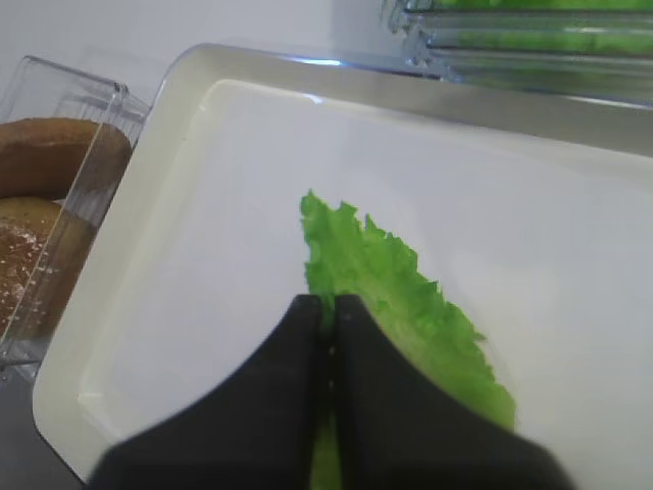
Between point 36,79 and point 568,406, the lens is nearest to point 568,406.
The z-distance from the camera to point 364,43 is 27.7 centimeters.
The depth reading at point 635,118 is 17.8 centimeters.
